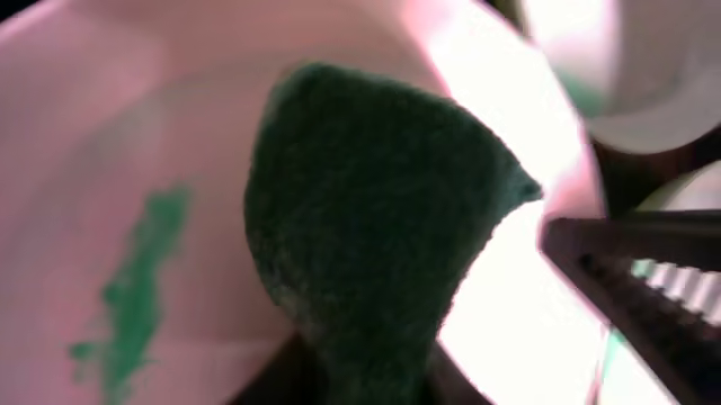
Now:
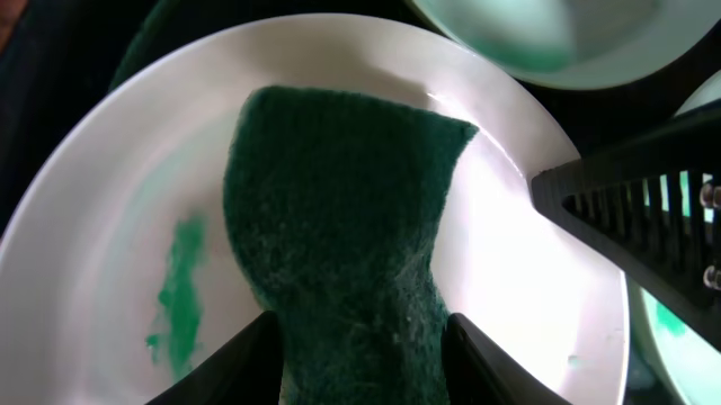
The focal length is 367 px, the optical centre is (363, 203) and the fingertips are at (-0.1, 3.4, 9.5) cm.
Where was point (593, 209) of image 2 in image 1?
[609, 274]
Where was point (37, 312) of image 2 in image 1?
out of view
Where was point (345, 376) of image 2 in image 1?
out of view
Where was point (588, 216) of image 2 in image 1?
[602, 278]
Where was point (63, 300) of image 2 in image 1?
out of view
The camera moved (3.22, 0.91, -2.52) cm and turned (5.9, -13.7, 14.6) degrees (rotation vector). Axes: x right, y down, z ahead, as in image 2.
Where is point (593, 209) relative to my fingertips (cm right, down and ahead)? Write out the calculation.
Same point in image 1: (609, 274)
Lens distortion: small
Corrected for the turn = (609, 274) rotated by (-5.9, 13.7, -14.6) degrees = (790, 241)
Shift in x = 790 - 593 = 197 px
Pixels from centre = 790 - 363 = 427 px
Depth = (focal length * move right - pixels from centre * move ahead) / shift = (367 * 3.22 - 427 * (-2.52)) / 197 = (1181.74 - (-1076.04)) / 197 = 2257.78 / 197 = 11.5 cm
Right of the camera = (x - centre x) * depth / focal length = (593 - 363) * 11.5 / 367 = 7.2 cm
Down from the camera = (y - centre y) * depth / focal length = (209 - 203) * 11.5 / 367 = 0.2 cm
From the fingertips = (right, down, depth) - fingertips = (7.2, 0.2, 11.5) - (-0.1, 3.4, 9.5) = (7.3, -3.2, 2.0) cm
Between the fingers? no
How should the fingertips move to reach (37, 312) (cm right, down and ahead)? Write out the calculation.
Same point in image 1: out of view, so can't triangulate
Depth: about 9.2 cm
Right of the camera: about -8.3 cm
Down from the camera: about 2.8 cm
From the fingertips = (right, down, depth) - fingertips = (-8.3, 2.8, 9.2) - (-0.1, 3.4, 9.5) = (-8.2, -0.6, -0.3) cm
Between the fingers? no
